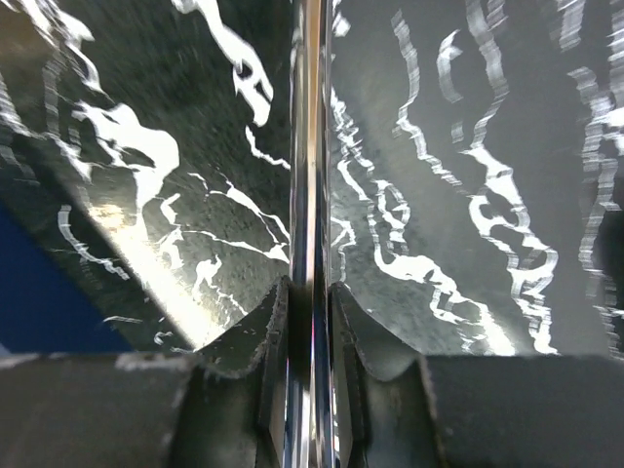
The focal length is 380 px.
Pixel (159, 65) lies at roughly 0.14 metres from the camera.
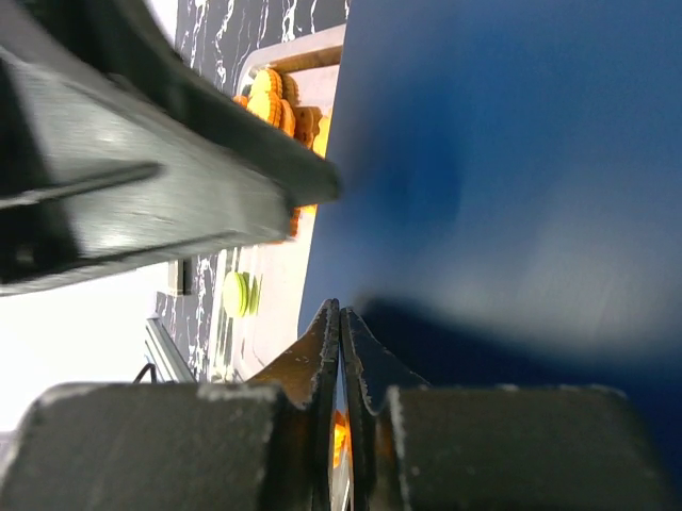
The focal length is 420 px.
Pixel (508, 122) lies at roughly 0.10 metres from the camera.
